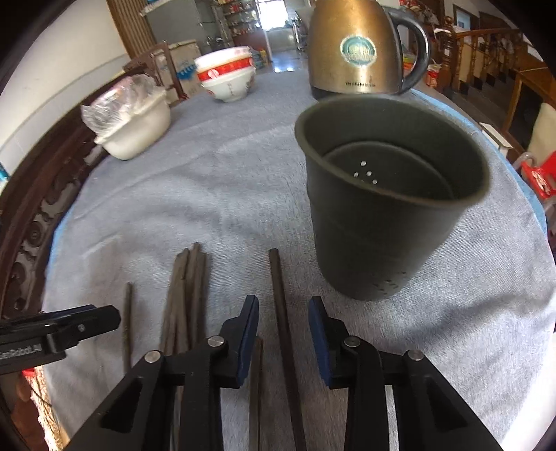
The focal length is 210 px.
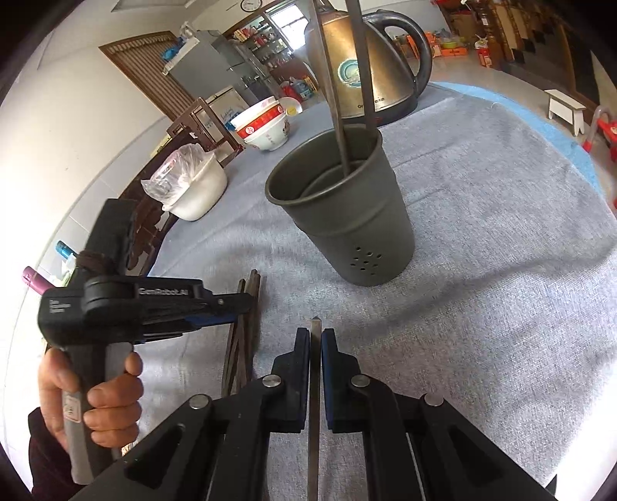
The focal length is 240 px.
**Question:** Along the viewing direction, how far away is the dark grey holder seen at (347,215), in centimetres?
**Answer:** 12.1 cm

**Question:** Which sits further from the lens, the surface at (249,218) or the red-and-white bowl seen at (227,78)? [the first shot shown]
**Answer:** the red-and-white bowl seen at (227,78)

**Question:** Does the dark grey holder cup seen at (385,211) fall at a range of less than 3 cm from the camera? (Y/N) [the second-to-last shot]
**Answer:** N

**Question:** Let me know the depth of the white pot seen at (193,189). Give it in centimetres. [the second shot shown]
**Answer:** 43.0 cm

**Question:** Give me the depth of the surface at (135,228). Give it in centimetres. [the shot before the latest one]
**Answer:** 20.5 cm

